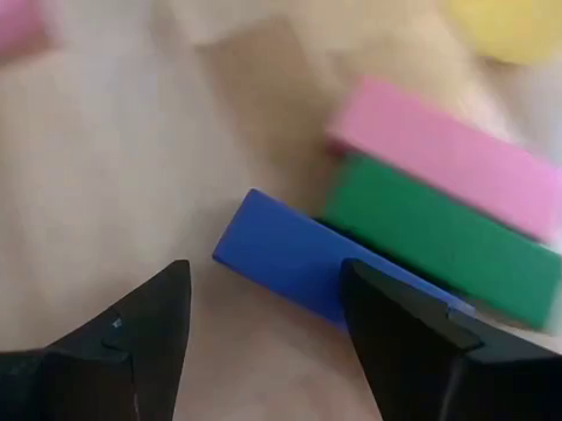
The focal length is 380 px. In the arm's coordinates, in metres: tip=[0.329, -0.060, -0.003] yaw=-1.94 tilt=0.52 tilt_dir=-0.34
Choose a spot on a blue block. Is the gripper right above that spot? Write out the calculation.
Blue block: pixel (302, 263)
Going straight down, the gripper lands at: (275, 275)
Error right in the image ≈ 0.007 m
Error up in the image ≈ 0.003 m
Image right, in the arm's axes = (cos(yaw), sin(yaw)) = (cos(-1.94), sin(-1.94)) = (-0.361, -0.933)
Image up, in the arm's axes = (-sin(yaw), cos(yaw)) = (0.933, -0.361)
Move = error right · image right + error up · image up = 0.007 · (-0.361, -0.933) + 0.003 · (0.933, -0.361) = (0.000, -0.008) m
New position = tip + move = (0.329, -0.060) + (0.000, -0.008) = (0.329, -0.068) m
Length of the move = √(0.000² + (-0.008)²) = 0.008 m
Lined up (within 0.02 m)? 0.008 < 0.02, so yes
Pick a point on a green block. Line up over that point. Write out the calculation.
Green block: pixel (444, 239)
Going straight down, the gripper lands at: (275, 275)
Error right in the image ≈ 0.043 m
Error up in the image ≈ 0.009 m
Image right, in the arm's axes = (cos(yaw), sin(yaw)) = (cos(-1.94), sin(-1.94)) = (-0.361, -0.933)
Image up, in the arm's axes = (-sin(yaw), cos(yaw)) = (0.933, -0.361)
Move = error right · image right + error up · image up = 0.043 · (-0.361, -0.933) + 0.009 · (0.933, -0.361) = (-0.007, -0.043) m
New position = tip + move = (0.329, -0.060) + (-0.007, -0.043) = (0.322, -0.103) m
Length of the move = √((-0.007)² + (-0.043)²) = 0.044 m
Lined up already (within 0.02 m)? 0.044 ≥ 0.02, so no
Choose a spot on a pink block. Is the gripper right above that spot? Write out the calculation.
Pink block: pixel (444, 152)
Going straight down, the gripper lands at: (275, 275)
Error right in the image ≈ 0.045 m
Error up in the image ≈ 0.033 m
Image right, in the arm's axes = (cos(yaw), sin(yaw)) = (cos(-1.94), sin(-1.94)) = (-0.361, -0.933)
Image up, in the arm's axes = (-sin(yaw), cos(yaw)) = (0.933, -0.361)
Move = error right · image right + error up · image up = 0.045 · (-0.361, -0.933) + 0.033 · (0.933, -0.361) = (0.015, -0.054) m
New position = tip + move = (0.329, -0.060) + (0.015, -0.054) = (0.344, -0.114) m
Length of the move = √(0.015² + (-0.054)²) = 0.056 m
Lined up (within 0.02 m)? 0.056 ≥ 0.02, so no
